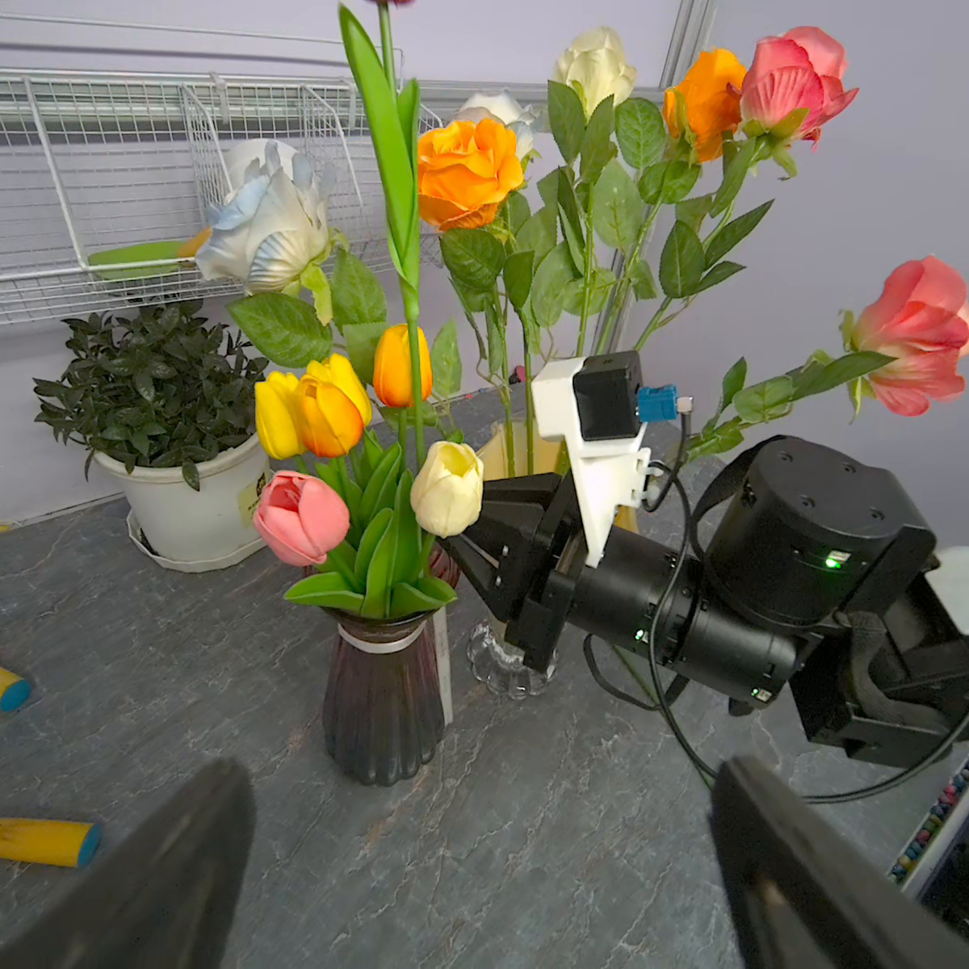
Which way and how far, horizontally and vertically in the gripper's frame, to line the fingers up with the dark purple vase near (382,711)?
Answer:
2.5 in to the left; 9.0 in down
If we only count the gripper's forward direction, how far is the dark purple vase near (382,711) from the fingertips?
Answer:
approx. 8.4 in
